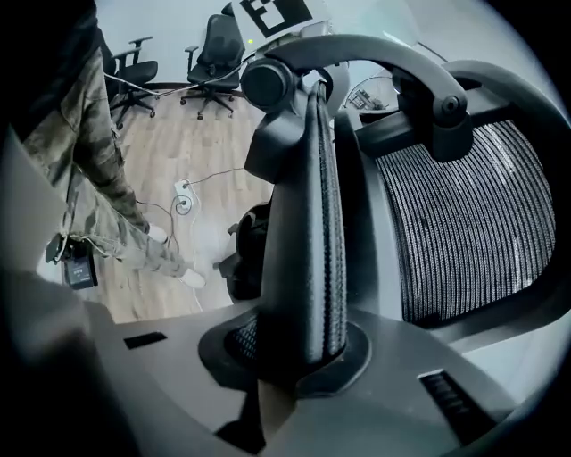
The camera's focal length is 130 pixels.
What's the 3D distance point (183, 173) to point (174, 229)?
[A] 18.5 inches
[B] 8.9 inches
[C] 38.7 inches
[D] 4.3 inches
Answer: [A]
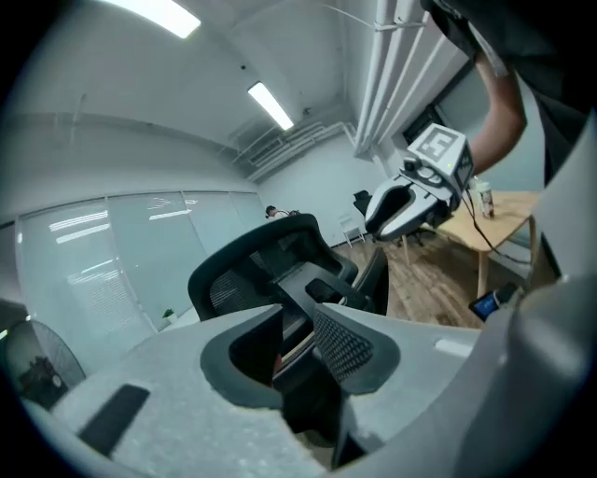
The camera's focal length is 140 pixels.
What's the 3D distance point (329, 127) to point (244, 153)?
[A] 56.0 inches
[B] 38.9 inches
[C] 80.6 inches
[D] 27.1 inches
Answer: [C]
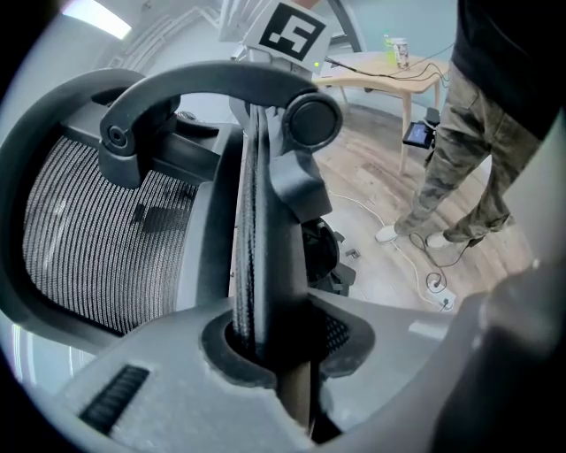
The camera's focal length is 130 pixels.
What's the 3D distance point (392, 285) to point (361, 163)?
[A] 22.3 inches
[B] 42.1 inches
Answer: [B]
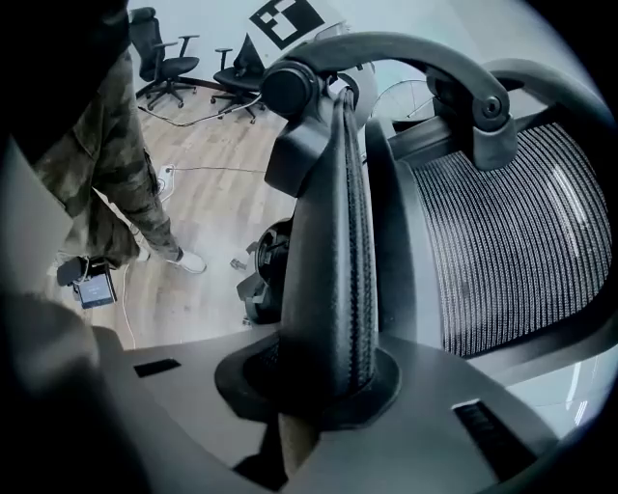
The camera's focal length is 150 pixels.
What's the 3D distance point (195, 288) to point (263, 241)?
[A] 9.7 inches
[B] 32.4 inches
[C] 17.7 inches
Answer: [B]
